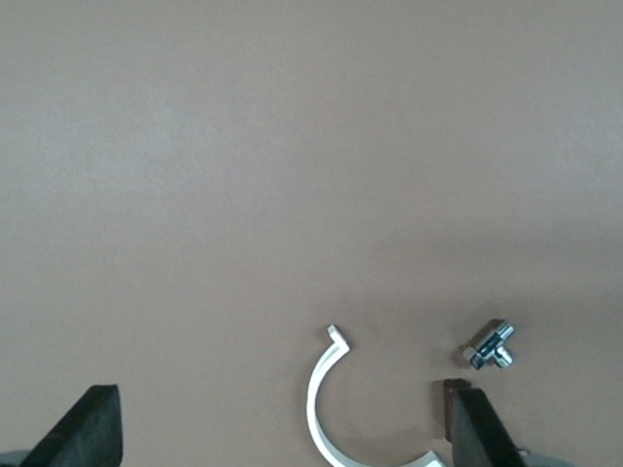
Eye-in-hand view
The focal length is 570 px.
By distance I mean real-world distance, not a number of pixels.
The estimated distance from pixel (136, 326) to pixel (558, 353) is 0.46 metres.
Along the camera's viewing axis, pixel (172, 5) is 0.59 metres out.
The depth of pixel (587, 130) is 0.59 metres.
